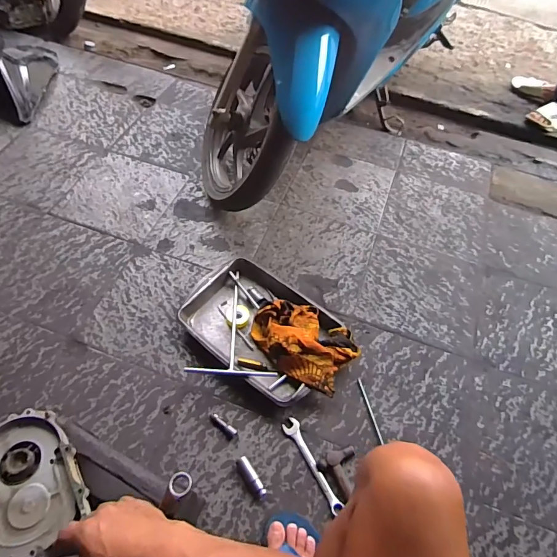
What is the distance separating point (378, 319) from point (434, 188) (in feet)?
1.719

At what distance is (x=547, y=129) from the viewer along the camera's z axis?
4.874 ft

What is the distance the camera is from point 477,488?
0.777 meters

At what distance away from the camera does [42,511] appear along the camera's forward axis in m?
0.569

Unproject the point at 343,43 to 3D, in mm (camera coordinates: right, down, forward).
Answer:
(148, -536, 905)

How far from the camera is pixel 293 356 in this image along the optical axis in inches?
33.52

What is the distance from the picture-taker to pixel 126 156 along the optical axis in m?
1.239

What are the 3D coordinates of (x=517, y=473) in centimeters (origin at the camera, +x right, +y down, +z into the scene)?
(48.1, 39.3, 79.8)

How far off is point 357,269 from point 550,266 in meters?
0.540

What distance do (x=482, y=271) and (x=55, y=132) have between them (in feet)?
4.500

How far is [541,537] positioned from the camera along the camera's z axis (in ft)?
2.423

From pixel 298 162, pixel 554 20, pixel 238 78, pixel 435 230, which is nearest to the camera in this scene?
pixel 238 78

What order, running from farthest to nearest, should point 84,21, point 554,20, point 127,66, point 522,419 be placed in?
1. point 554,20
2. point 84,21
3. point 127,66
4. point 522,419

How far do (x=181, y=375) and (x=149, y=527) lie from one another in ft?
1.469

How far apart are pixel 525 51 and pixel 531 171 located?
0.966 m

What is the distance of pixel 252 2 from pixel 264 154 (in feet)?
1.048

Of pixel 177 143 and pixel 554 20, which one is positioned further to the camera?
pixel 554 20

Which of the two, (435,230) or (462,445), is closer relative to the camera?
(462,445)

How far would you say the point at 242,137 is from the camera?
104.0 cm

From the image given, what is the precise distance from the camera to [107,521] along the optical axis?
1.431 ft

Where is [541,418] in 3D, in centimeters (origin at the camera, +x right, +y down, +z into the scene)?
(57.0, 30.4, 86.0)

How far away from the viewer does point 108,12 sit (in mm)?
1755

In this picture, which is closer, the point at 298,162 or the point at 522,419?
the point at 522,419
